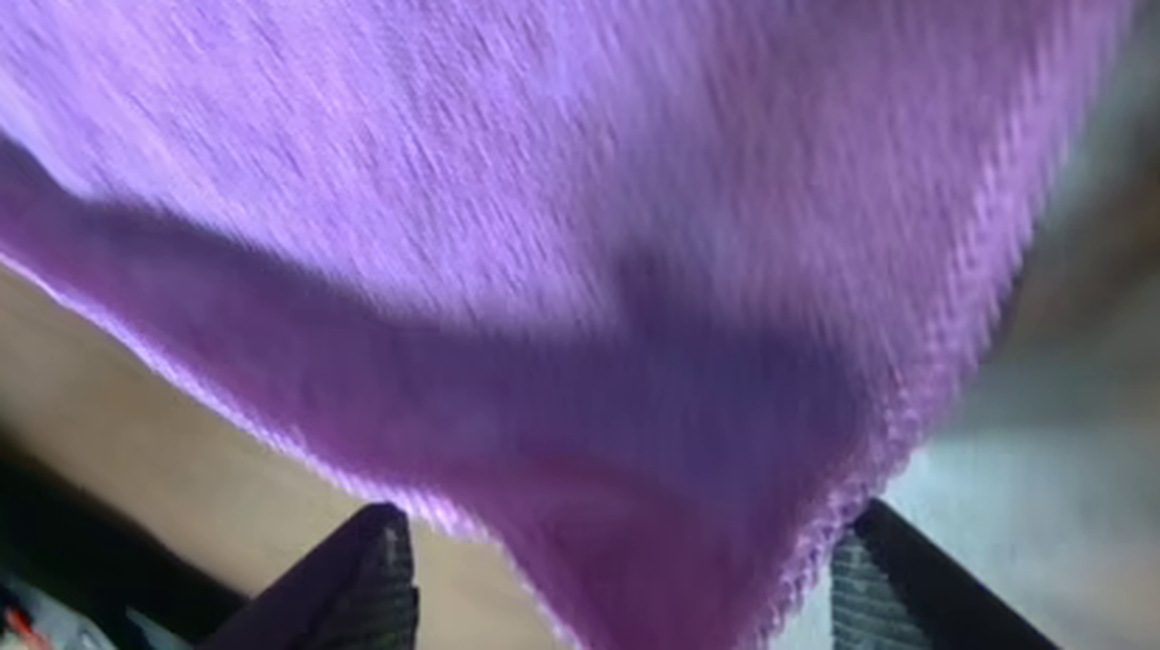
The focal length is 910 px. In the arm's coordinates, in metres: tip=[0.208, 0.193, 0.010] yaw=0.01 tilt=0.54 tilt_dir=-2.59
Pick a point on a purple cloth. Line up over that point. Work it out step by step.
Purple cloth: pixel (491, 74)
Spot straight below the gripper: (665, 473)
Error right in the picture ≈ -0.027 m
Error up in the picture ≈ 0.040 m
Picture right, in the arm's axes = (cos(yaw), sin(yaw)) = (cos(0.01), sin(0.01)) = (1.000, 0.010)
Picture up, in the arm's axes = (-sin(yaw), cos(yaw)) = (-0.010, 1.000)
Move = error right * picture right + error up * picture up = -0.027 * (1.000, 0.010) + 0.040 * (-0.010, 1.000) = (-0.027, 0.040) m
Target = tip + move = (0.208, 0.193) + (-0.027, 0.040) = (0.181, 0.233) m
Length of the move = sqrt((-0.027)^2 + 0.040^2) = 0.048 m
Lined up before the move (within 0.02 m)? 0.048 >= 0.02, so no
